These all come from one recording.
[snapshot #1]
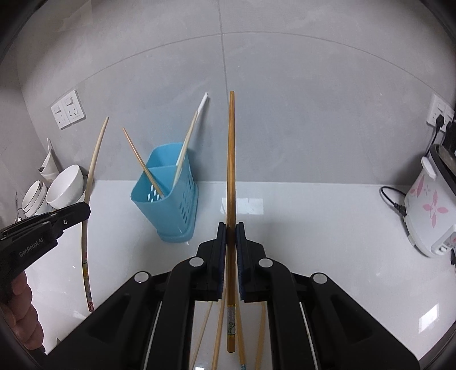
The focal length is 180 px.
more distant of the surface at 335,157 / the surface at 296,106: the surface at 335,157
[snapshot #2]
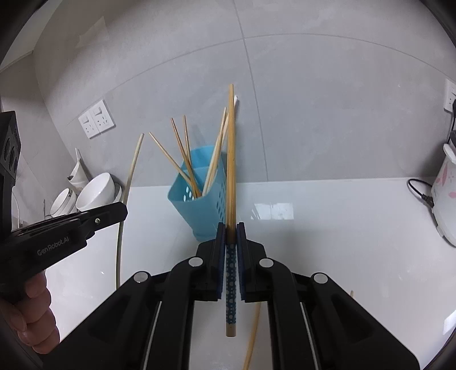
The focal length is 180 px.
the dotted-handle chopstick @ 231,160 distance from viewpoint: 14.7 centimeters
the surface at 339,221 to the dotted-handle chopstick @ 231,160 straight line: 29.2 centimeters
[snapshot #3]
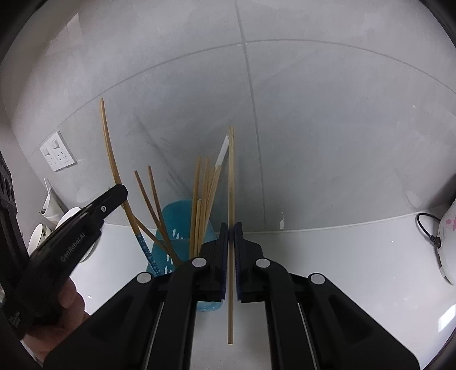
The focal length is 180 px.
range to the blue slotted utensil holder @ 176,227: 29.9 centimeters
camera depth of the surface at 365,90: 13.9 centimeters
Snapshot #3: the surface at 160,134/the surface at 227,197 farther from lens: the surface at 227,197
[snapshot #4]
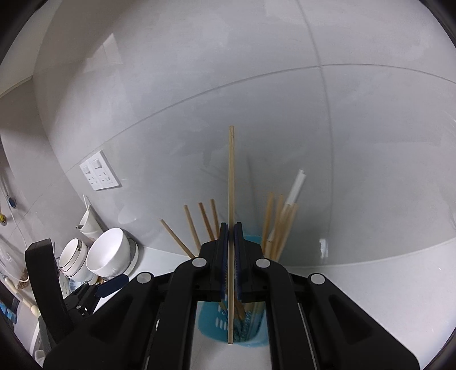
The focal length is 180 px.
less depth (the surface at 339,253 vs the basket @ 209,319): the basket @ 209,319
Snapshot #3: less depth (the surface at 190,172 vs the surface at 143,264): the surface at 190,172
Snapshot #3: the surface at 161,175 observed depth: 27.3 centimeters
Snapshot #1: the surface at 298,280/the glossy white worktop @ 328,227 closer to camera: the surface at 298,280
